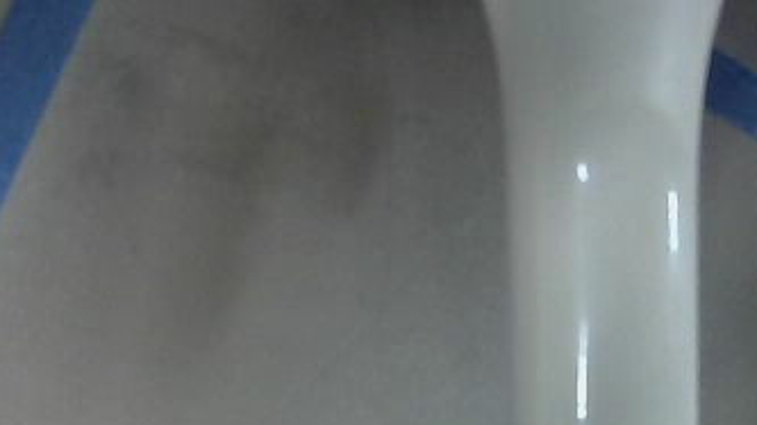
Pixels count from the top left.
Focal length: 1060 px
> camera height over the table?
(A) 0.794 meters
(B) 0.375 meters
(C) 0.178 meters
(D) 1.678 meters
(C)
